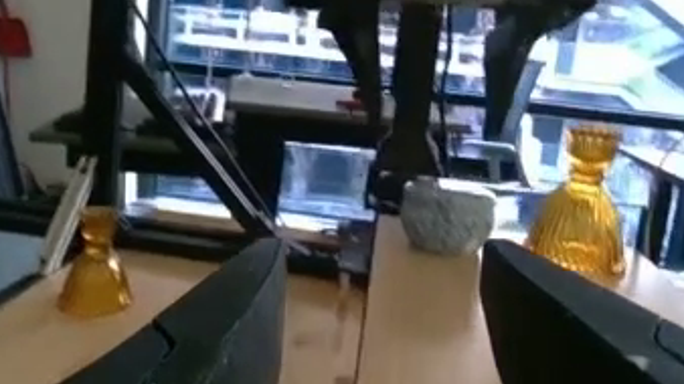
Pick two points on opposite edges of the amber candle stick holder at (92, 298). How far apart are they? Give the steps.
Physical size ≈ 10.0 cm
Edges: (95, 209), (95, 316)
Size in pixels = 316 - 209 = 107 px
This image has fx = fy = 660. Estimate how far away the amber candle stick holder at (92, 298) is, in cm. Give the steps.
Distance = focal length × physical size / size in pixels = 660 × 10.0 / 107 = 61.7 cm
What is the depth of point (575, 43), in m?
3.54
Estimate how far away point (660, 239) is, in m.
2.73
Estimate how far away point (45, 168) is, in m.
3.69
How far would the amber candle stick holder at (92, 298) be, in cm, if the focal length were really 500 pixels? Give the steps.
Distance = focal length × physical size / size in pixels = 500 × 10.0 / 107 = 46.7 cm
